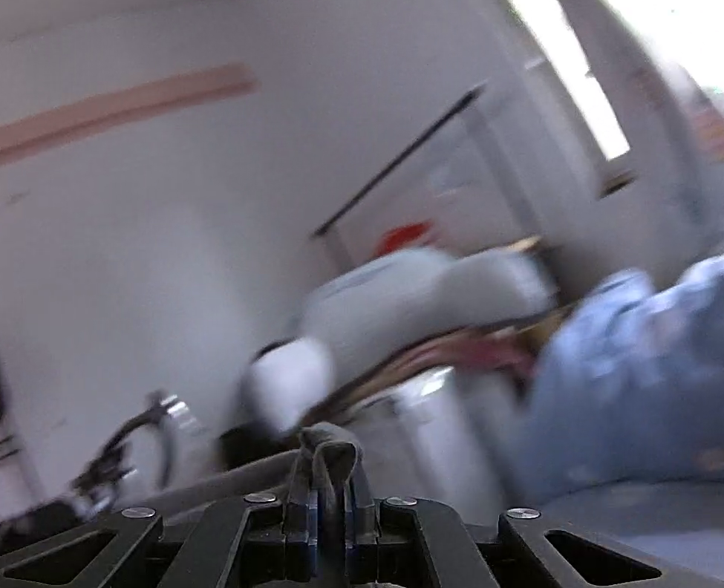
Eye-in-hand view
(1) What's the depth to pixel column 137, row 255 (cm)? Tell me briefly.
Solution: About 191 centimetres.
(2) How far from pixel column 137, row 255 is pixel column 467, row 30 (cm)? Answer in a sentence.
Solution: It comes to 136 centimetres.
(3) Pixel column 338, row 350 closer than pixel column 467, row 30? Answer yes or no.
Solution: Yes.
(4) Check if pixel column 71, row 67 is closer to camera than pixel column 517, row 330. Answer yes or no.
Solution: No.
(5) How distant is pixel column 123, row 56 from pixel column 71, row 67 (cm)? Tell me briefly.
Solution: Straight line: 24 centimetres.
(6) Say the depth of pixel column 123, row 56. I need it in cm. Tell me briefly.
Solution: 216 centimetres.
